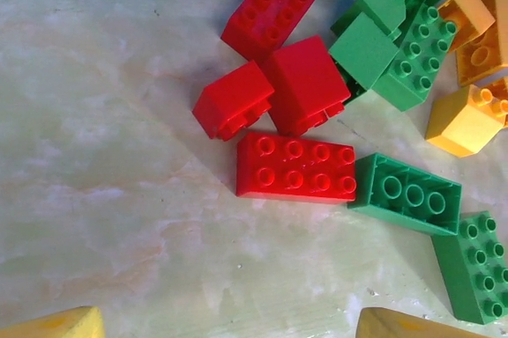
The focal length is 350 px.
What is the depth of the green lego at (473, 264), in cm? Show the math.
Actual size ≈ 6.1 cm
Opposite edges: (461, 222), (490, 321)
Size in pixels = √((490 - 461)² + (321 - 222)²) = 103 px
Depth = focal length · actual size / size in pixels = 350 · 6.1 / 103 = 20.7 cm
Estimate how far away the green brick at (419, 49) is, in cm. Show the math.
Actual size ≈ 6.7 cm
Opposite edges: (394, 105), (437, 10)
Size in pixels = √((437 - 394)² + (105 - 10)²) = 104 px
Depth = focal length · actual size / size in pixels = 350 · 6.7 / 104 = 22.5 cm
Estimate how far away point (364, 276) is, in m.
0.207
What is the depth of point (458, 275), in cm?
21.2
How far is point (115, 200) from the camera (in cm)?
17.4
